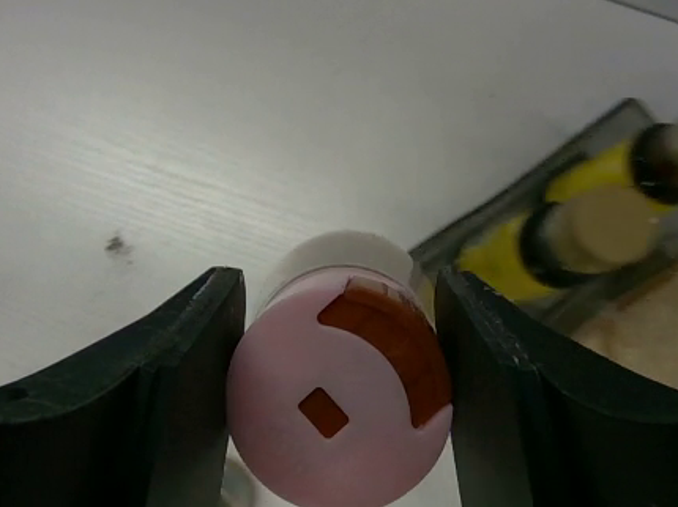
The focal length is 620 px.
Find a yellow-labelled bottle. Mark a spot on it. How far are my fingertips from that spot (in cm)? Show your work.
Where the fingertips would meet: pixel (338, 282), depth ≈ 14.9 cm
Yellow-labelled bottle: pixel (549, 249), depth ≈ 23.1 cm
Ahead = object depth - fingertip depth = 23.1 - 14.9 = 8.2 cm
Right of the fingertips ≈ 7.9 cm
Down from the fingertips ≈ -0.1 cm
Total distance = √(ahead² + right² + down²) = √(8.2² + 7.9² + (-0.1)²) = 11.4 cm
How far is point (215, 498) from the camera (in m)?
0.122
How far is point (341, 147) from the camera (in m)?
0.372
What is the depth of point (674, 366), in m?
0.292
